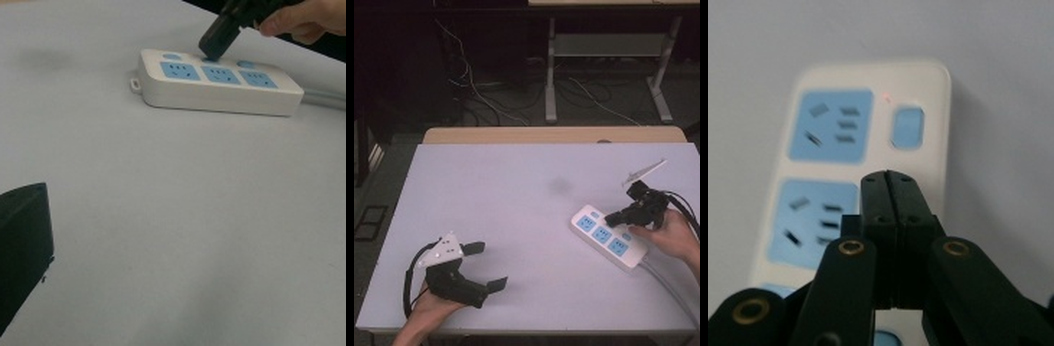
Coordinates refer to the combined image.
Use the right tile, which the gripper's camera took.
Q: The blue switch at 909,127 less wide than 1 in?
A: yep
